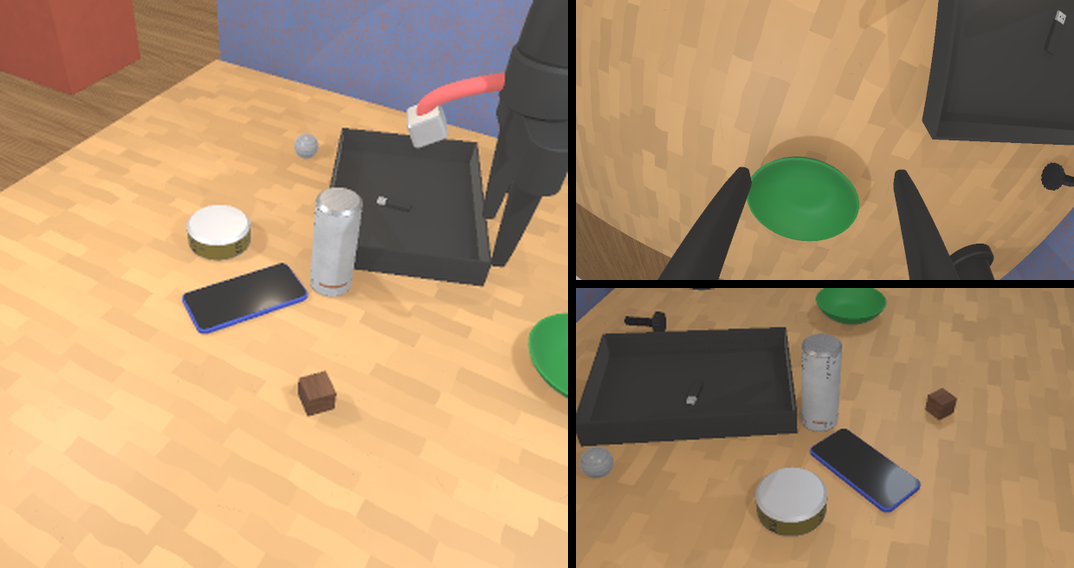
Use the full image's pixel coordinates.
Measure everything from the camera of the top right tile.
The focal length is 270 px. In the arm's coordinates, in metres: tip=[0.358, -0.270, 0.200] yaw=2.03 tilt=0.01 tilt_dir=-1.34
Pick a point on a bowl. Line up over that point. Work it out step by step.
Bowl: pixel (803, 198)
Spot straight below the gripper: (832, 82)
Gap right in the picture ≈ -0.038 m
Gap up in the picture ≈ -0.147 m
Picture right, in the arm's axes = (cos(yaw), sin(yaw)) = (cos(2.03), sin(2.03)) = (-0.443, 0.896)
Picture up, in the arm's axes = (-sin(yaw), cos(yaw)) = (-0.896, -0.443)
Move = gap right · picture right + gap up · picture up = -0.038 · (-0.443, 0.896) + (-0.147) · (-0.896, -0.443) = (0.149, 0.031) m
Target = tip + move = (0.358, -0.270) + (0.149, 0.031) = (0.507, -0.239) m
Length of the move = √(0.149² + 0.031²) = 0.152 m
Lined up already (within 0.02 m)? 0.152 ≥ 0.02, so no
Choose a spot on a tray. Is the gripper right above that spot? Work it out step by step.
Tray: pixel (1014, 37)
Spot straight below the gripper: (832, 82)
Gap right in the picture ≈ 0.188 m
Gap up in the picture ≈ 0.061 m
Picture right, in the arm's axes = (cos(yaw), sin(yaw)) = (cos(2.03), sin(2.03)) = (-0.443, 0.896)
Picture up, in the arm's axes = (-sin(yaw), cos(yaw)) = (-0.896, -0.443)
Move = gap right · picture right + gap up · picture up = 0.188 · (-0.443, 0.896) + 0.061 · (-0.896, -0.443) = (-0.138, 0.141) m
Target = tip + move = (0.358, -0.270) + (-0.138, 0.141) = (0.220, -0.129) m
Length of the move = √((-0.138)² + 0.141²) = 0.197 m
Lined up (within 0.02 m)? 0.197 ≥ 0.02, so no
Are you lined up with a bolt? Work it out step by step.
Bolt: pixel (1056, 177)
Spot straight below the gripper: (832, 82)
Gap right in the picture ≈ 0.304 m
Gap up in the picture ≈ -0.103 m
Picture right, in the arm's axes = (cos(yaw), sin(yaw)) = (cos(2.03), sin(2.03)) = (-0.443, 0.896)
Picture up, in the arm's axes = (-sin(yaw), cos(yaw)) = (-0.896, -0.443)
Move = gap right · picture right + gap up · picture up = 0.304 · (-0.443, 0.896) + (-0.103) · (-0.896, -0.443) = (-0.042, 0.318) m
Target = tip + move = (0.358, -0.270) + (-0.042, 0.318) = (0.316, 0.048) m
Length of the move = √((-0.042)² + 0.318²) = 0.321 m
Lined up (within 0.02 m)? 0.321 ≥ 0.02, so no
